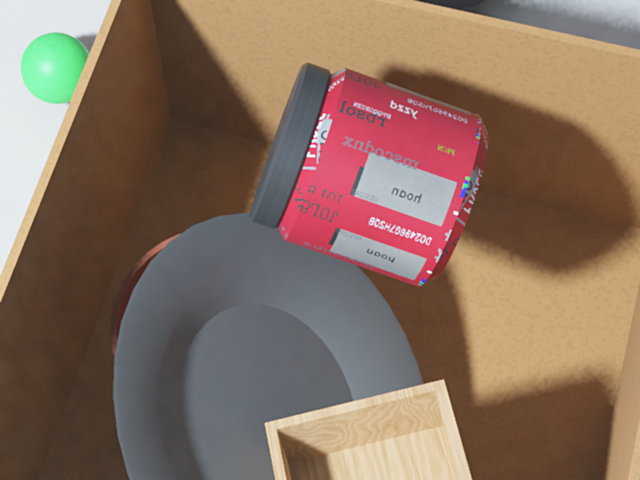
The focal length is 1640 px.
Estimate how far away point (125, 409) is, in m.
0.72
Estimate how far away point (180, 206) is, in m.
0.96
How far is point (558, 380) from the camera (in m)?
0.90
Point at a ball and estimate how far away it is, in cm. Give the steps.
Location: (53, 66)
Opposite edges: (38, 98), (64, 33)
Apparent size = sqrt((64 - 38)^2 + (98 - 33)^2) = 70 px
True size: about 4.1 cm
Distance = focal length * true size / apparent size = 1640 * 4.1 / 70 = 96.1 cm
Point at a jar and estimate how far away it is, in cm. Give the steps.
Location: (371, 173)
Opposite edges: (274, 139), (470, 208)
Apparent size = sqrt((470 - 274)^2 + (208 - 139)^2) = 208 px
True size: about 9.6 cm
Distance = focal length * true size / apparent size = 1640 * 9.6 / 208 = 75.7 cm
